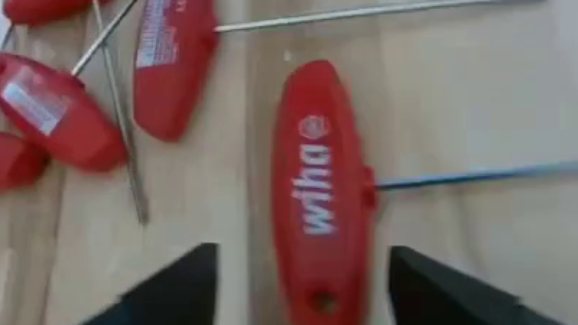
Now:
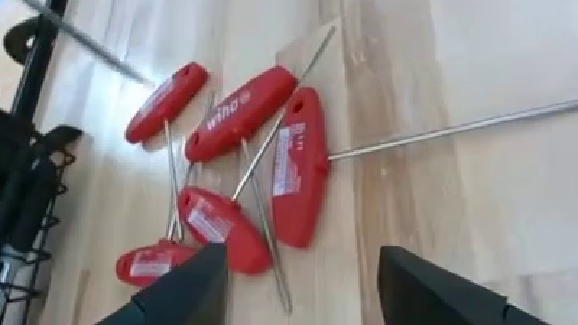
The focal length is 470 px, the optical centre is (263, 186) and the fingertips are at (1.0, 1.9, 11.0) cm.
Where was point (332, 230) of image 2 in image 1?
[214, 121]
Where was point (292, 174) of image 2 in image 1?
[166, 41]
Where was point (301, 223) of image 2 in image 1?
[172, 108]
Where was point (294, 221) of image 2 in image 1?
[162, 105]
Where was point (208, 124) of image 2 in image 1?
out of view
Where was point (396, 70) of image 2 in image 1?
out of view
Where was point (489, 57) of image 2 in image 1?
out of view
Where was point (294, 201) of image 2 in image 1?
[165, 78]
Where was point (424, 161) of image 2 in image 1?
[339, 43]
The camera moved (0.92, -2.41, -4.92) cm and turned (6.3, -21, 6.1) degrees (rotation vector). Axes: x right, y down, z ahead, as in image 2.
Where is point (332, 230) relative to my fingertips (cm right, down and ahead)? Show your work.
In image 1: (214, 121)
Lens distortion: small
Corrected for the turn = (214, 121) rotated by (-6.3, 21, -6.1) degrees = (385, 169)
Parallax in y = 169 - 230 = -61 px
Pixels from centre = 169 - 186 = -17 px
Depth = (focal length * move down - pixels from centre * move ahead) / parallax = (470 * (-2.41) - (-17) * (-4.92)) / (-61) = (-1132.7 - 83.64) / (-61) = -1216.34 / (-61) = 19.9 cm
Right of the camera = (x - centre x) * depth / focal length = (332 - 263) * 19.9 / 470 = 2.9 cm
Down from the camera = (y - centre y) * depth / focal length = (230 - 186) * 19.9 / 470 = 1.9 cm
Offset = (right, down, depth) - fingertips = (2.9, 1.9, 19.9) - (1.0, 1.9, 11.0) = (1.9, 0.0, 8.9) cm
Between the fingers? no
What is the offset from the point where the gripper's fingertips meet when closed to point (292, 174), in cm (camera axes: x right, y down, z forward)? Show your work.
In image 1: (166, 41)
Lens distortion: small
Corrected for the turn = (166, 41) rotated by (-6.3, 21, -6.1) degrees = (329, 99)
Parallax in y = 99 - 174 = -75 px
Pixels from centre = 99 - 186 = -87 px
Depth = (focal length * move down - pixels from centre * move ahead) / parallax = (470 * (-2.41) - (-87) * (-4.92)) / (-75) = (-1132.7 - 428.04) / (-75) = -1560.74 / (-75) = 20.8 cm
Right of the camera = (x - centre x) * depth / focal length = (292 - 263) * 20.8 / 470 = 1.3 cm
Down from the camera = (y - centre y) * depth / focal length = (174 - 186) * 20.8 / 470 = -0.5 cm
Offset = (right, down, depth) - fingertips = (1.3, -0.5, 20.8) - (1.0, 1.9, 11.0) = (0.3, -2.4, 9.8) cm
Between the fingers? no
